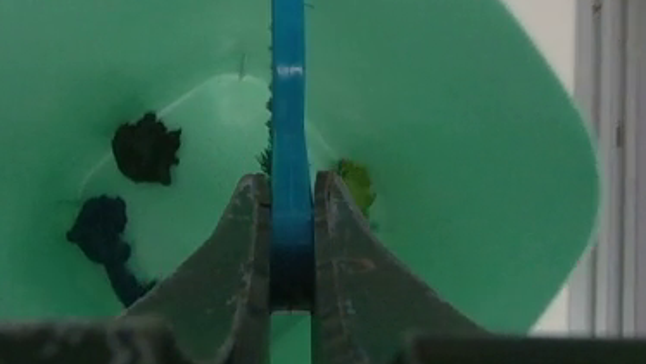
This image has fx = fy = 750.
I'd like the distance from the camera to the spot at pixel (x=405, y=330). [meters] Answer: 0.076 m.
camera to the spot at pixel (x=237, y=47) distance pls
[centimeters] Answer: 48.1 cm.
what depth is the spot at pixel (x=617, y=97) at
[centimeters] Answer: 63.0 cm.
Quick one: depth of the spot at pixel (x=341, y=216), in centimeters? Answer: 11.4 cm.
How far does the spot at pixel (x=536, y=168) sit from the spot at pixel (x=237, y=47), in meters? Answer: 0.234 m.
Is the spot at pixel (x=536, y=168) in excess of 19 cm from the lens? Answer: Yes.
